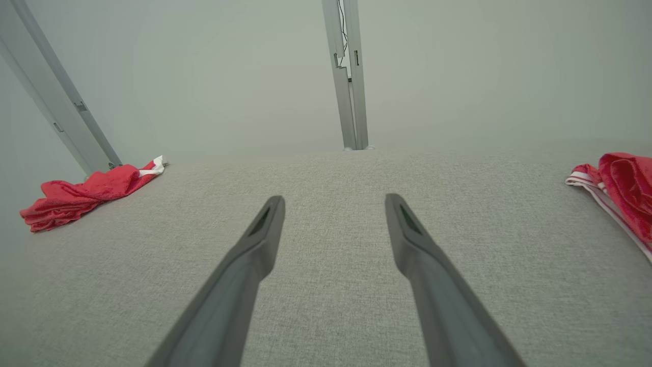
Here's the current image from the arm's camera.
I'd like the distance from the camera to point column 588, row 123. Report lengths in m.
around 0.589 metres

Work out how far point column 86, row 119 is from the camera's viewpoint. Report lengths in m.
around 0.950 metres

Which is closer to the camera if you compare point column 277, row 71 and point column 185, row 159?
point column 277, row 71

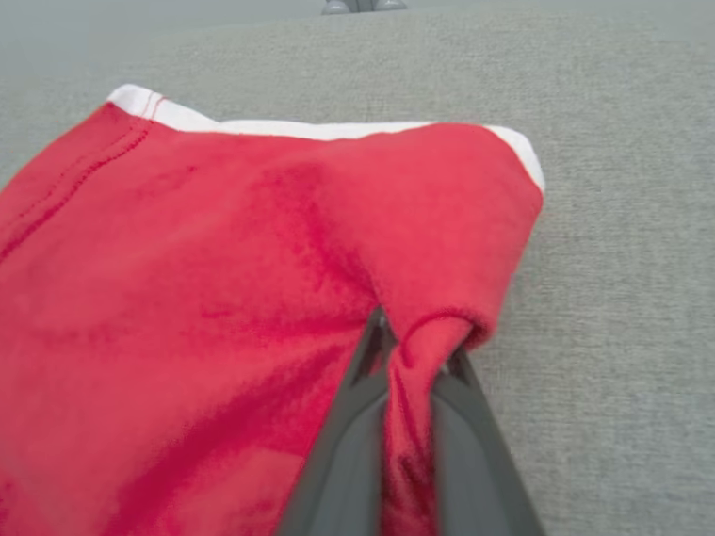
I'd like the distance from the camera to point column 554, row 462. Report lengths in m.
around 0.129 metres

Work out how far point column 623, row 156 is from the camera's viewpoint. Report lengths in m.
around 0.186 metres

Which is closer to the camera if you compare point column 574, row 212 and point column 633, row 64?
point column 574, row 212

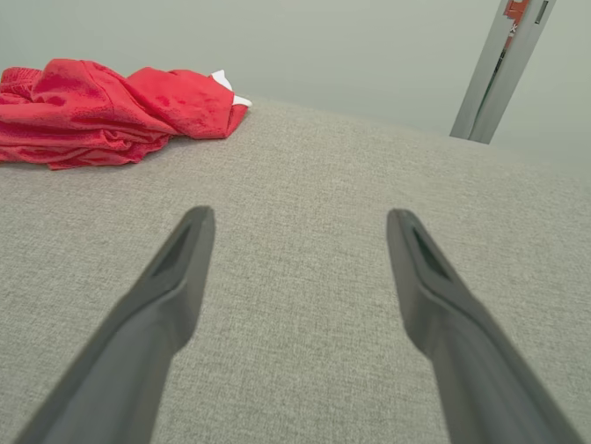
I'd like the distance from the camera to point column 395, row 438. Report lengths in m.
around 0.198 metres

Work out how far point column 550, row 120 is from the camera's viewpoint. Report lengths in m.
around 0.748 metres

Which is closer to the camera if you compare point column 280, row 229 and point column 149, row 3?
point column 280, row 229

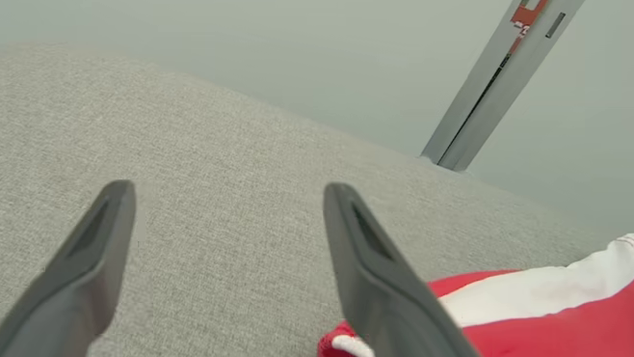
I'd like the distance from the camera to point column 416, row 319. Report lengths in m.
around 0.079 metres

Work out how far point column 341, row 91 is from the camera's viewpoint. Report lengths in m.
around 0.754 metres

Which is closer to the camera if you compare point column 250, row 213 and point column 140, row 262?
point column 140, row 262

